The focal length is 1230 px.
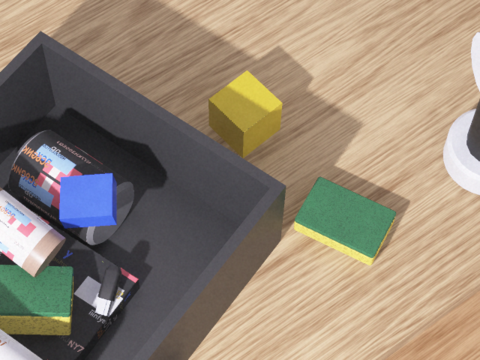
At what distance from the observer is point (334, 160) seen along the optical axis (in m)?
1.303

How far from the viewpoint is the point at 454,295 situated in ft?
4.039

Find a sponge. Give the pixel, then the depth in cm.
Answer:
[344, 220], 124.2 cm

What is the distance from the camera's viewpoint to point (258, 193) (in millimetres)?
1175

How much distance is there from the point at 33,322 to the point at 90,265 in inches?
3.77

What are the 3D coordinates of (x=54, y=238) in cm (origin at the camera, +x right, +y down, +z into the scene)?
(-17.2, 5.5, 113.7)

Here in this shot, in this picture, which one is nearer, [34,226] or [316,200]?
[34,226]

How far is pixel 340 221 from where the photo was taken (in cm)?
124.2

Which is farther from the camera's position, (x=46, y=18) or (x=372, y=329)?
(x=46, y=18)

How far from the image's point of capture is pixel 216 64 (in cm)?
135.9

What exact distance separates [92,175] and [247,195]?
0.495 feet

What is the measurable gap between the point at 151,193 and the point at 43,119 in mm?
149

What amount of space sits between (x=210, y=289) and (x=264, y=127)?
23.2cm

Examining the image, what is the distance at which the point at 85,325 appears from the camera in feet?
3.874

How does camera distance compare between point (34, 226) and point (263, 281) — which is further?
point (263, 281)

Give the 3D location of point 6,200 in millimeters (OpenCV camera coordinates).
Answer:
(-217, 19, 1140)

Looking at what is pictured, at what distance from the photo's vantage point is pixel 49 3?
1396mm

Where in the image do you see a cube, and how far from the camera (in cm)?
(244, 114), 126.5 cm

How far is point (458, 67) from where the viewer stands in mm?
1362
